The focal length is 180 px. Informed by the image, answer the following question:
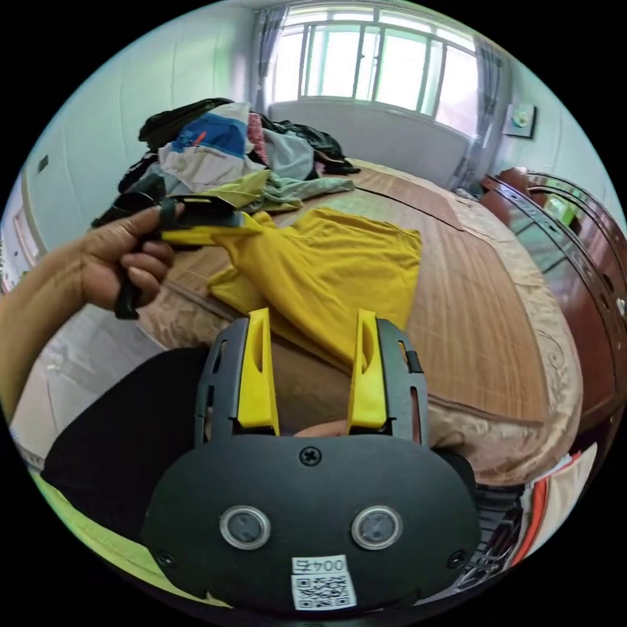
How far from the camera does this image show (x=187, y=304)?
294 mm

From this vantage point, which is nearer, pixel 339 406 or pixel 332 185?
pixel 339 406

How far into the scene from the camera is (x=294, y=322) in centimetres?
25.0

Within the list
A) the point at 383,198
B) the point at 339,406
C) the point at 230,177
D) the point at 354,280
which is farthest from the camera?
the point at 383,198

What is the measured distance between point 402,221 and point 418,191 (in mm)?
670

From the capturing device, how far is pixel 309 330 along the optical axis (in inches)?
9.72

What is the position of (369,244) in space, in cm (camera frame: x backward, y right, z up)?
(-41.4, 13.7, 17.7)

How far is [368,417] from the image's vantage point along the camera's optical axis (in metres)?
0.060

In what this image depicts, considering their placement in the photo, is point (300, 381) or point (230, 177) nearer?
point (300, 381)

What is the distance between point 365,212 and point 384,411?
0.677 m

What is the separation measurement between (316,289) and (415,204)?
0.837 m

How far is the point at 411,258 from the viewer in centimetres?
38.9

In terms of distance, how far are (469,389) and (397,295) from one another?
217mm

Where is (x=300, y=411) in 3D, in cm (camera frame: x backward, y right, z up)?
(-24.4, -2.0, -13.7)

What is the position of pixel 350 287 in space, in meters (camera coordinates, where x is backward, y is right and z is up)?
(-0.321, 0.065, 0.054)

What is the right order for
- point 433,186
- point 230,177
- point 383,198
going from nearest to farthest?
1. point 230,177
2. point 383,198
3. point 433,186

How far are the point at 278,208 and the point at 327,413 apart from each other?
569mm

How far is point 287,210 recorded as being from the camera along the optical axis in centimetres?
53.8

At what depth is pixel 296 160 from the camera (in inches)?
23.55

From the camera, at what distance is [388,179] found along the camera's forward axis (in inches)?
37.91

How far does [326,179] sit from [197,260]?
0.596 metres

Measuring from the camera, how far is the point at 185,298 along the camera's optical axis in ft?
0.981

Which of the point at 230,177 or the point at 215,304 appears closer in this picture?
the point at 215,304
